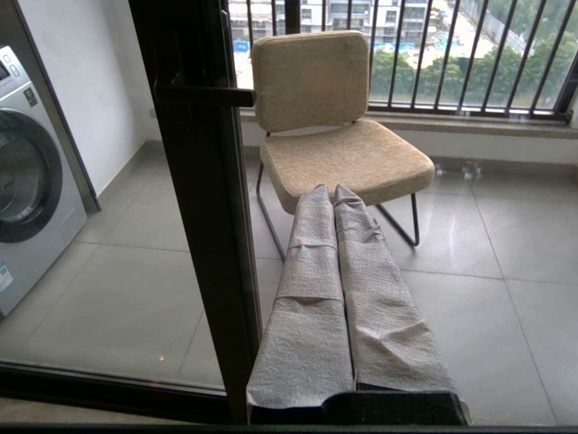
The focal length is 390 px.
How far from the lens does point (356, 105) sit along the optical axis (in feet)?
5.866

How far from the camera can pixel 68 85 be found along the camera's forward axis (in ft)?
5.538

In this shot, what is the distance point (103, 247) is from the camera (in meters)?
1.747

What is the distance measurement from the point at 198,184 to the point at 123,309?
1121 mm

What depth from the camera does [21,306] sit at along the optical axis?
151.1 cm

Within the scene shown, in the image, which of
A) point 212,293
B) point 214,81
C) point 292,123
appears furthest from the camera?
point 292,123

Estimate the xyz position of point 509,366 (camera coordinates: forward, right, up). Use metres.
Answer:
(1.279, 0.732, -0.496)

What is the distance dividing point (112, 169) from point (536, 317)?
77.57 inches

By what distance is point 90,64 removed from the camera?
181.1 centimetres

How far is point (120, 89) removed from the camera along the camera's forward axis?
2052 millimetres

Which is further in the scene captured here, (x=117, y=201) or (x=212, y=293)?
(x=117, y=201)

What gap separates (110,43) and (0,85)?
78.8 centimetres

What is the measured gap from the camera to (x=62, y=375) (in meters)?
1.178

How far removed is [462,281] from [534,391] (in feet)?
1.519

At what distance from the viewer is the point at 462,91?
80.43 inches

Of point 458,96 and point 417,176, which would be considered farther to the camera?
point 458,96

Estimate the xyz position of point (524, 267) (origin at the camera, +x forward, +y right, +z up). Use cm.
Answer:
(160.8, 97.8, -21.3)

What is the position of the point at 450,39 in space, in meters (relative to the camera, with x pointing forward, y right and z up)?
(1.890, 0.773, 0.852)

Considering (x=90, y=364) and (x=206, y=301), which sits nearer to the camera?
(x=206, y=301)

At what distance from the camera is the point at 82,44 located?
1.747 metres

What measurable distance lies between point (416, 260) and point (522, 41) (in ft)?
3.892

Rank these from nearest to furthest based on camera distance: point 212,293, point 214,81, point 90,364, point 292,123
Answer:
point 214,81, point 212,293, point 90,364, point 292,123

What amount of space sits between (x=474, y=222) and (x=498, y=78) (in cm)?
77.2
